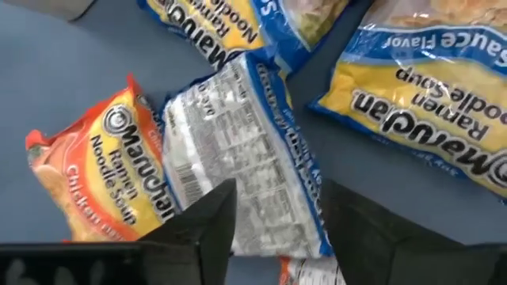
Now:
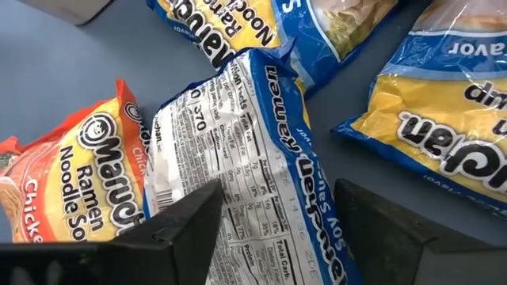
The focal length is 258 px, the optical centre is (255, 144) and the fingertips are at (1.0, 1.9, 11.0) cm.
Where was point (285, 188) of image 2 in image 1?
[281, 153]
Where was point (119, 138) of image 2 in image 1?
[136, 124]
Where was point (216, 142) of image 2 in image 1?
[225, 124]
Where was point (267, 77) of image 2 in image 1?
[259, 73]
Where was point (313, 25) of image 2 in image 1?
[287, 25]
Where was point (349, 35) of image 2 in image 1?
[316, 30]
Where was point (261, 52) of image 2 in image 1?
[254, 55]
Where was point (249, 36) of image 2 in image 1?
[236, 36]
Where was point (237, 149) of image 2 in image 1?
[242, 128]
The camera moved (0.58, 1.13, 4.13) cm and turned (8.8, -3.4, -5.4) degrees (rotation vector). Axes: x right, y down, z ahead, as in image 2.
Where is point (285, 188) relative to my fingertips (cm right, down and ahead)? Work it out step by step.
Same point in image 1: (281, 153)
Lens distortion: small
Without the rotation = (281, 153) rotated by (-8.8, 3.4, 5.4) degrees = (294, 197)
Shift in x = 294 - 285 = 9 px, too small to triangulate
Estimated depth ≈ 10.0 cm
Right of the camera = (x - centre x) * depth / focal length = (285 - 255) * 10.0 / 258 = 1.2 cm
Down from the camera = (y - centre y) * depth / focal length = (188 - 144) * 10.0 / 258 = 1.7 cm
Offset = (right, down, depth) - fingertips = (1.2, 1.7, 10.0) - (1.0, 1.9, 11.0) = (0.2, -0.2, -1.0) cm
If I closed now, would that point be between the fingertips? yes
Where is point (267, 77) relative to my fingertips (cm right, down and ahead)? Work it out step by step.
Same point in image 1: (259, 73)
Lens distortion: small
Without the rotation = (259, 73) rotated by (-8.8, 3.4, 5.4) degrees = (279, 115)
Shift in y = 115 - 77 = 38 px
Pixels from centre = 115 - 144 = -29 px
Depth = (focal length * move down - pixels from centre * move ahead) / shift = (258 * 1.13 - (-29) * 4.13) / 38 = (291.54 - (-119.77)) / 38 = 411.31 / 38 = 10.8 cm
Right of the camera = (x - centre x) * depth / focal length = (267 - 255) * 10.8 / 258 = 0.5 cm
Down from the camera = (y - centre y) * depth / focal length = (77 - 144) * 10.8 / 258 = -2.8 cm
Offset = (right, down, depth) - fingertips = (0.5, -2.8, 10.8) - (1.0, 1.9, 11.0) = (-0.5, -4.7, -0.2) cm
If I closed now, would that point be between the fingertips? no
